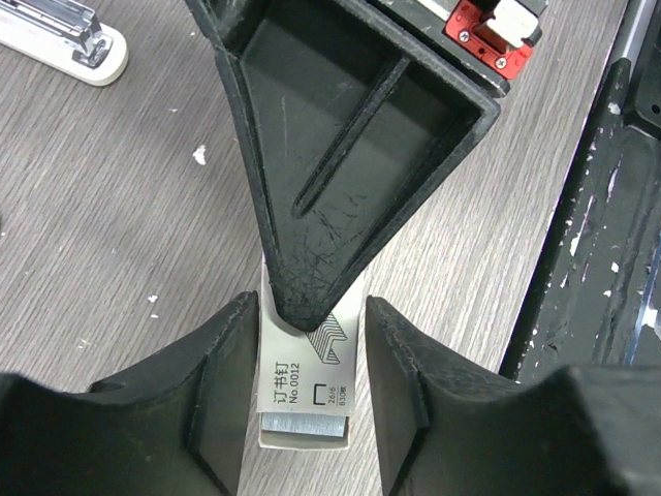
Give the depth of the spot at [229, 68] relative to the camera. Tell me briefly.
The camera is 102 mm from the spot at [229, 68].
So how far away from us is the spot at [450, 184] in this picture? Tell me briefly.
Maybe 253 mm.
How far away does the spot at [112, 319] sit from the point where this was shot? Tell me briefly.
204 mm from the camera.
